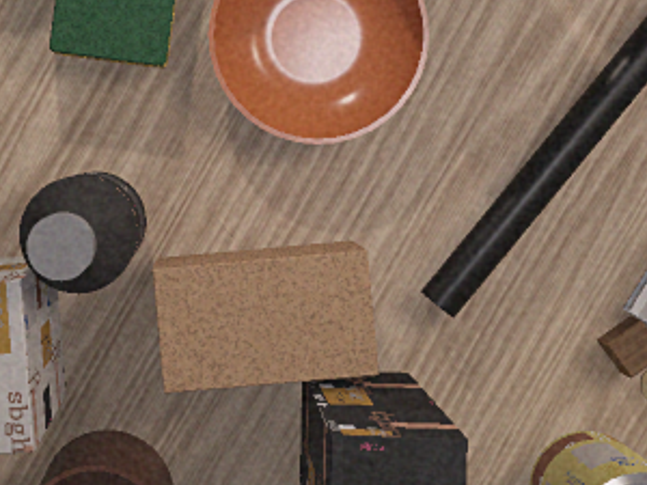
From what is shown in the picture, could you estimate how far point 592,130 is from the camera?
2.928ft

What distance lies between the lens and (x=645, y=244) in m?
0.925

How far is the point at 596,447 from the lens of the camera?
2.883ft

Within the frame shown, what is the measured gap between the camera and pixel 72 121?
35.19 inches

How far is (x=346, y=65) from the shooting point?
0.901 metres

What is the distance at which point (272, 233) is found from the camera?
90.8cm

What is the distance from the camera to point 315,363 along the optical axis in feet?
2.719

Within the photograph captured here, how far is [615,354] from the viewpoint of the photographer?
90.3 centimetres
